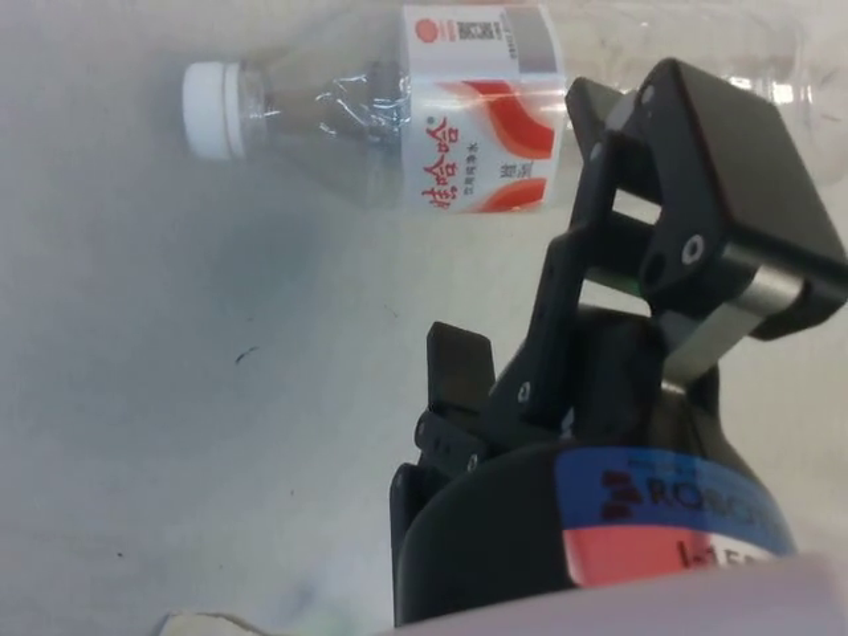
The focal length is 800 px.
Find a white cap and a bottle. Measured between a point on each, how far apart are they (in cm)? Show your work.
White cap: pixel (210, 82), depth ≈ 26.1 cm
Bottle: pixel (428, 106), depth ≈ 24.8 cm
Gap across the image ≈ 7.1 cm
Depth gap = 26.1 - 24.8 = 1.3 cm
Straight-line distance = √(gap across the image² + depth gap²) = √(7.1² + 1.3²) = 7.2 cm
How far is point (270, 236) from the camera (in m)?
0.354
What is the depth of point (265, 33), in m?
0.289
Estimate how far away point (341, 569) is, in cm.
56.1
